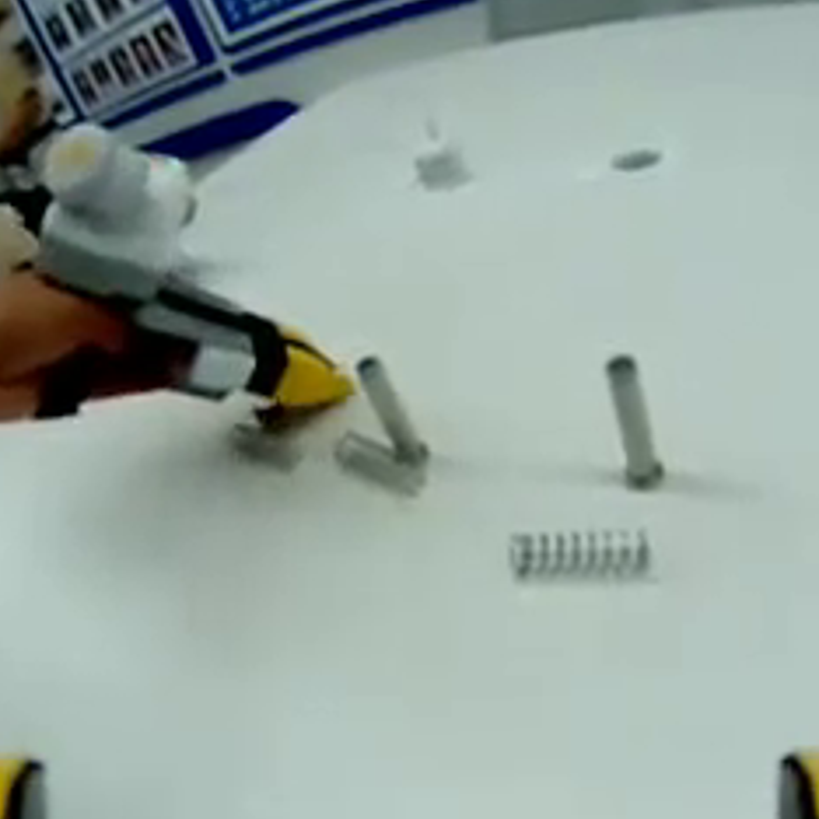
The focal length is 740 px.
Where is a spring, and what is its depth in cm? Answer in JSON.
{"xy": [607, 554], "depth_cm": 26.2}
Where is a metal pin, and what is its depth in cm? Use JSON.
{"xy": [624, 376], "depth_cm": 25.4}
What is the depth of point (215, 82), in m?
2.839
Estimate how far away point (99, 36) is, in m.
2.901
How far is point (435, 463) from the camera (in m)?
0.345
